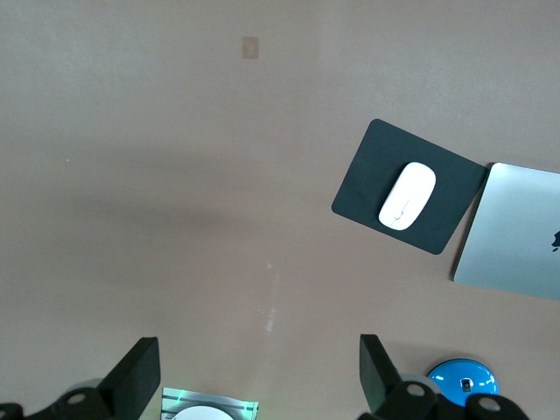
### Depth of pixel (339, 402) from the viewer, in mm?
680 millimetres

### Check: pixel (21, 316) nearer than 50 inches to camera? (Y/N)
Y

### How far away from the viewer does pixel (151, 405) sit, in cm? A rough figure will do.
70 centimetres

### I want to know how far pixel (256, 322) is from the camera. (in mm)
631 millimetres

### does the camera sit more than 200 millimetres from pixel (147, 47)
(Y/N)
Y

